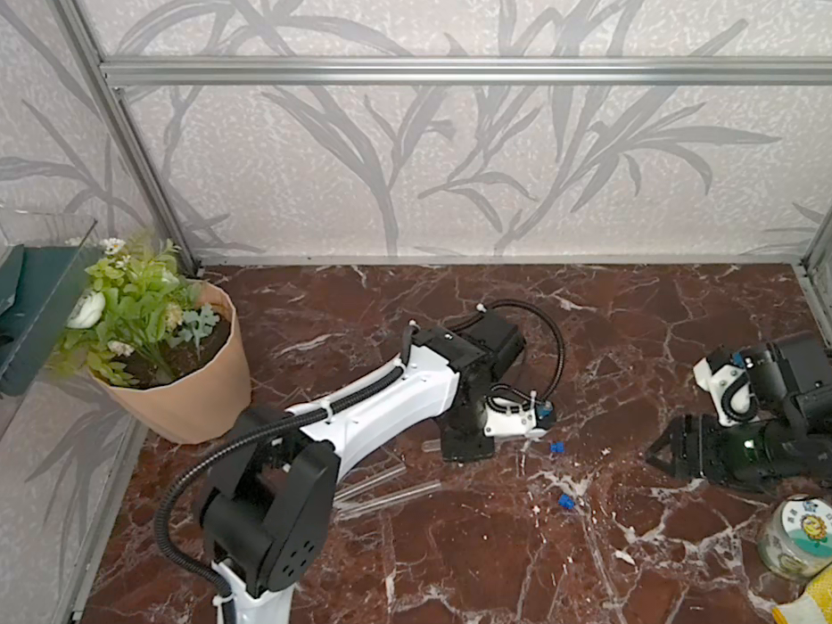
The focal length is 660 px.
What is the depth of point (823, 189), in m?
1.154
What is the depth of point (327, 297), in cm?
119.2
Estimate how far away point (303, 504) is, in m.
0.487
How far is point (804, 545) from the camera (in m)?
0.808
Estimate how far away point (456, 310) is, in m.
1.158
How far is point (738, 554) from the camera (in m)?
0.884
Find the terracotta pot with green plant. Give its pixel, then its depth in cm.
(169, 352), 95.4 cm
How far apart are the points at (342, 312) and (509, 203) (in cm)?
35.4
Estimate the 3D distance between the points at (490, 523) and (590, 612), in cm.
17.1
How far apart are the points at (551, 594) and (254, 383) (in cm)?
55.7
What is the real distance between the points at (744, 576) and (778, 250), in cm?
66.3
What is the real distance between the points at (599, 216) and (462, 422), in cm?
59.2
